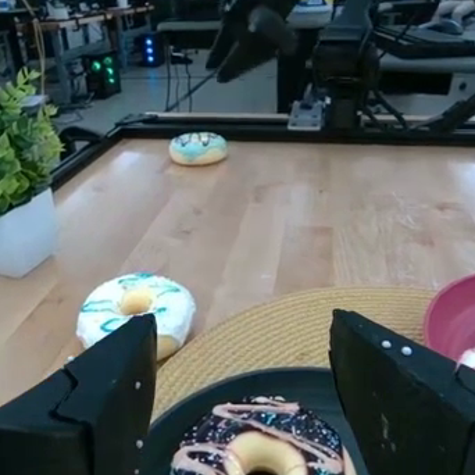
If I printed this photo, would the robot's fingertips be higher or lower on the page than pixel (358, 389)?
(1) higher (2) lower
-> 1
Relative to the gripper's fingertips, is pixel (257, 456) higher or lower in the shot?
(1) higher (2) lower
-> 2
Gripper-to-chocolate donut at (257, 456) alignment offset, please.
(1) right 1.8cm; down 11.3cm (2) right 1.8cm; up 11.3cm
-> 1
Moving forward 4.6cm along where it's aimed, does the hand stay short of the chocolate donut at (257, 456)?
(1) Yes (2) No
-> 1
